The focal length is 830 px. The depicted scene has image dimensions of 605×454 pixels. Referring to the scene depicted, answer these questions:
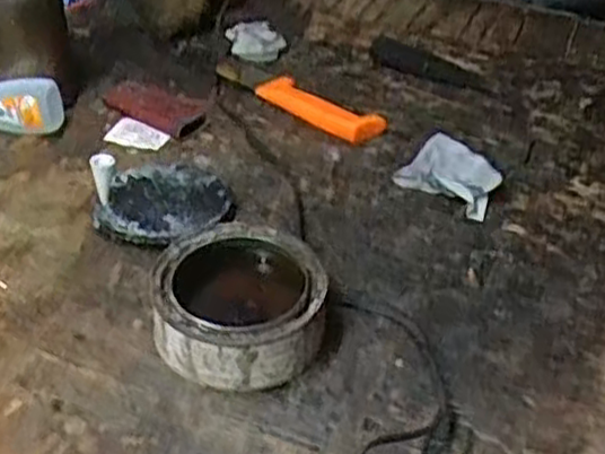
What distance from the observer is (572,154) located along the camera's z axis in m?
0.691

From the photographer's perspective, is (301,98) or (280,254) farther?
(301,98)

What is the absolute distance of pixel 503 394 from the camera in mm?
492

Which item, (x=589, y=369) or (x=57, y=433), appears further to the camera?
(x=589, y=369)

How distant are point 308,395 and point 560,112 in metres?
0.391

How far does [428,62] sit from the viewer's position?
30.46 inches

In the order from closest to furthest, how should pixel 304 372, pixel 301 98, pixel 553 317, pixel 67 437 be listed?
pixel 67 437 → pixel 304 372 → pixel 553 317 → pixel 301 98

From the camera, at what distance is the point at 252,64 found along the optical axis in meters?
0.772

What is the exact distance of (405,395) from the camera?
48.7cm

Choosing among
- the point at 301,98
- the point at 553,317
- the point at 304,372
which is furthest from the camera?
the point at 301,98

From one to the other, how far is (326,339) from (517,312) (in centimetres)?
13.2

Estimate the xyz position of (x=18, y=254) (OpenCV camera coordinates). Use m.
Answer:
(-0.196, 0.019, 0.568)

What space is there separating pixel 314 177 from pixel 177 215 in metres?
0.127

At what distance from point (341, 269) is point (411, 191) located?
0.105 m

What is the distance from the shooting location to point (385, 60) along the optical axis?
781 millimetres

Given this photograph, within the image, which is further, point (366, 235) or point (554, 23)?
point (554, 23)

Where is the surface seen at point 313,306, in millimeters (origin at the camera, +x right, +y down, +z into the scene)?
(6, 46, 480)

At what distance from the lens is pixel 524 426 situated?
0.473m

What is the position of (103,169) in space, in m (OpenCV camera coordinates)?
(-0.135, -0.039, 0.559)

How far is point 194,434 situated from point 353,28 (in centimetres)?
51.0

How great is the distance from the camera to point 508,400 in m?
0.488

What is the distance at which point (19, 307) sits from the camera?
52.8 cm

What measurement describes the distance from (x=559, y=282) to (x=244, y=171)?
0.250m
